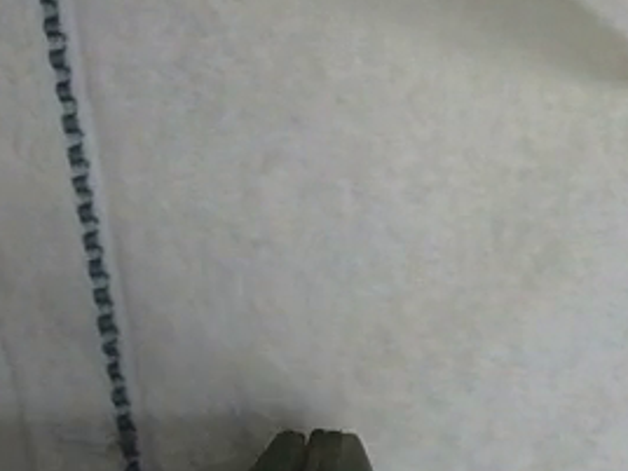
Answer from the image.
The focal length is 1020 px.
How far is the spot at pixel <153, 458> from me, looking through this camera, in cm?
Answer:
13.9cm
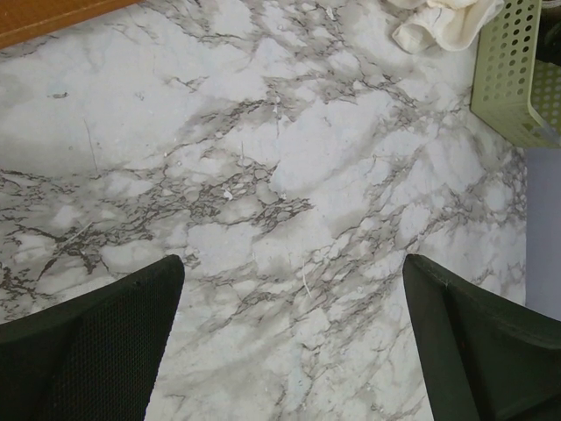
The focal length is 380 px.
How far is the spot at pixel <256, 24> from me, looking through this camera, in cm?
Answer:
31.4cm
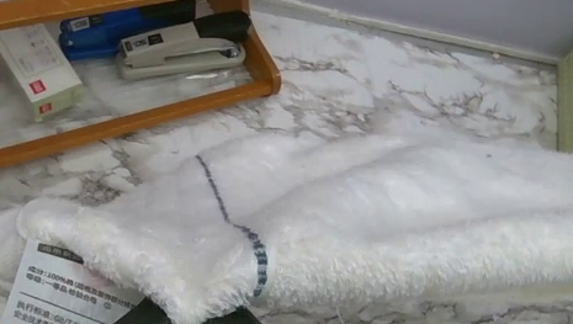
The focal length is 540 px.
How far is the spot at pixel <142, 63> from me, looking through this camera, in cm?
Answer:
57.3cm
